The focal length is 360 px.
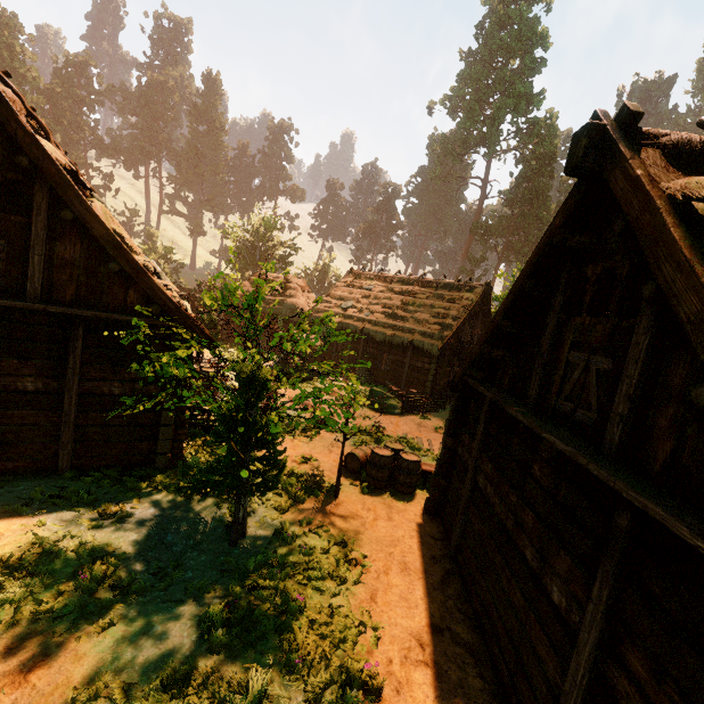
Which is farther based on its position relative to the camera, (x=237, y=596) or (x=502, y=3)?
(x=502, y=3)

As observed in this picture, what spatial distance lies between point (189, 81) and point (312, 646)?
85310 millimetres

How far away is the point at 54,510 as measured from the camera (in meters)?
7.04

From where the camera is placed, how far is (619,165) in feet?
14.1

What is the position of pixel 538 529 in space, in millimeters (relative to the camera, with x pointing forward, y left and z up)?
(4949, -2540, -2412)

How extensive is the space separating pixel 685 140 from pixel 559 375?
11.0ft

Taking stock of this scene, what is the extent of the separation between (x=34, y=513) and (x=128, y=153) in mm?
69113

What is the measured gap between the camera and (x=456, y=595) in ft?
22.4

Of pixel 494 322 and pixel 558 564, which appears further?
pixel 494 322

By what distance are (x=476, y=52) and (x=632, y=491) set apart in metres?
68.5

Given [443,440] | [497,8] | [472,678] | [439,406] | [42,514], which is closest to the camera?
[472,678]

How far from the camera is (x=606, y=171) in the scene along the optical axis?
449 cm

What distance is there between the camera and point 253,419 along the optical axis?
6.81 metres

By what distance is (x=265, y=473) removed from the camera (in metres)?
7.04

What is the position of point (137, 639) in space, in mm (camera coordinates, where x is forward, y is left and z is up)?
(4999, 2908, -3904)

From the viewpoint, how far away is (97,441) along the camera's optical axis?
8.56m

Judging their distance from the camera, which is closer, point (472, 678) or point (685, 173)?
point (685, 173)

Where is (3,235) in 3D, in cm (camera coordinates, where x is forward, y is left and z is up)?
(740, 700, 235)

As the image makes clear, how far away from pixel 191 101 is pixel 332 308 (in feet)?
203

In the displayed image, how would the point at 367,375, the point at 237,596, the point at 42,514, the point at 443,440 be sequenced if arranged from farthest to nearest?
1. the point at 367,375
2. the point at 443,440
3. the point at 42,514
4. the point at 237,596

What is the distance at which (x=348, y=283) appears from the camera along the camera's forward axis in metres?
30.6

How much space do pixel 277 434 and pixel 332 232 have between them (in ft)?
227

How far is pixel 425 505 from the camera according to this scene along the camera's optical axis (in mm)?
9606
